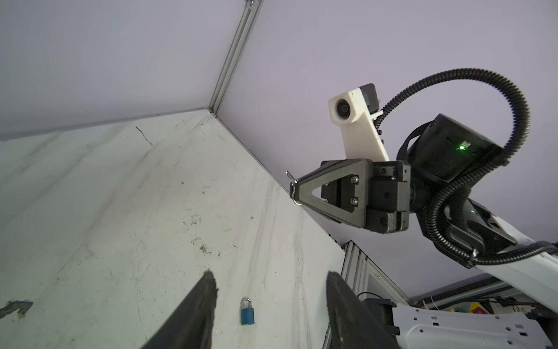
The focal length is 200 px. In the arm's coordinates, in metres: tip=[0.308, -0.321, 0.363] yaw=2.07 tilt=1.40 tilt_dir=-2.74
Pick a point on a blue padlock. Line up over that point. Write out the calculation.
Blue padlock: pixel (247, 310)
Where the gripper would land: below the image
Offset right in the image: about 0.129 m
Offset up in the image: about 0.105 m
Image right, in the arm's axes = (cos(yaw), sin(yaw)) = (cos(2.07), sin(2.07)) = (-0.479, 0.878)
Image up, in the arm's axes = (-sin(yaw), cos(yaw)) = (-0.878, -0.479)
Move = offset right * image right + offset up * image up = 0.129 * (-0.479, 0.878) + 0.105 * (-0.878, -0.479) = (-0.154, 0.063) m
New position = tip + move = (0.308, -0.321) + (-0.154, 0.063) = (0.154, -0.258) m
Length of the move = sqrt((-0.154)^2 + 0.063^2) = 0.166 m
Already lined up (within 0.02 m)? 0.166 >= 0.02, so no
